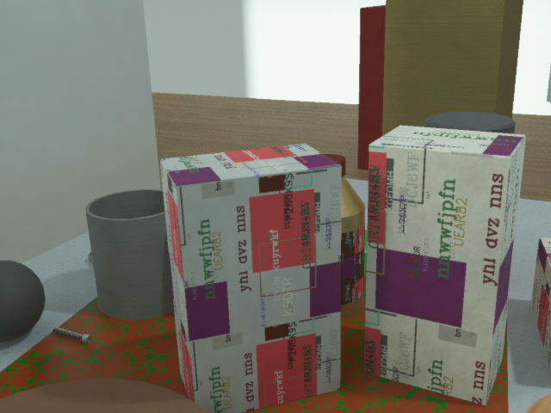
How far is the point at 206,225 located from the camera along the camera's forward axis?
1.198 feet

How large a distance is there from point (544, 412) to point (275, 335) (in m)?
0.24

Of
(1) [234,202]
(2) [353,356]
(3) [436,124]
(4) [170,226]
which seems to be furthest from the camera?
(3) [436,124]

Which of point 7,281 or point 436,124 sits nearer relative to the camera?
point 7,281

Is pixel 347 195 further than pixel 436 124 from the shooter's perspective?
No

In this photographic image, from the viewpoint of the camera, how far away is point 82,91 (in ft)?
3.00

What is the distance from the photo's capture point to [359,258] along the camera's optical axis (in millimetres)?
519

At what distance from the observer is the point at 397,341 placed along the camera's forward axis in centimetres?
43.2

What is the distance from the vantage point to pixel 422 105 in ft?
5.23

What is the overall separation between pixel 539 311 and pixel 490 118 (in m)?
0.17

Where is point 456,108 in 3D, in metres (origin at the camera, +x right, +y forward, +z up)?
(0.456, 1.555, 0.246)

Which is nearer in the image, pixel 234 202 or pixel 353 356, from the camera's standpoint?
pixel 234 202

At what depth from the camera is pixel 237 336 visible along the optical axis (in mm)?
395

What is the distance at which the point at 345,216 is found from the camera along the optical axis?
19.55 inches

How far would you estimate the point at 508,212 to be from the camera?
382 millimetres

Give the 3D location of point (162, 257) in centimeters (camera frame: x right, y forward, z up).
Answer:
(-9.7, 52.9, -4.4)

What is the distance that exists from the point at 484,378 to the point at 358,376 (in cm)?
8.9

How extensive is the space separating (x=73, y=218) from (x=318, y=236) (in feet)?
2.08

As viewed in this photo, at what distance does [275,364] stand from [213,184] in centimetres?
13.4

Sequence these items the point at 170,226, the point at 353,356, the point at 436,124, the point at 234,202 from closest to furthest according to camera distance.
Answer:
the point at 234,202
the point at 170,226
the point at 353,356
the point at 436,124

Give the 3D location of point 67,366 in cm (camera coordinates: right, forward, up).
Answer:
(-16.0, 47.5, -12.3)

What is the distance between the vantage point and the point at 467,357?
16.13 inches

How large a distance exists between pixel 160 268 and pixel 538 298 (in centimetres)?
31.7
